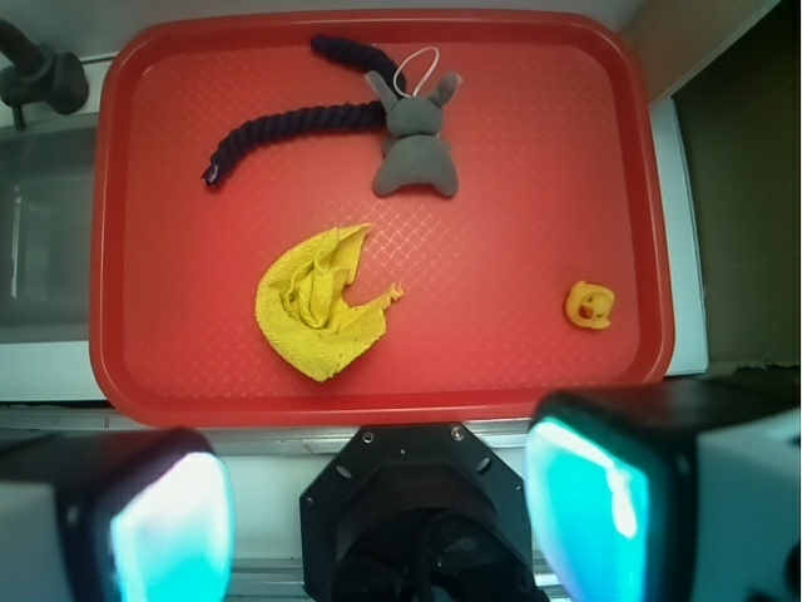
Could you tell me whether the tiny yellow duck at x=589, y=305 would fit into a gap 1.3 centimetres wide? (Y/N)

N

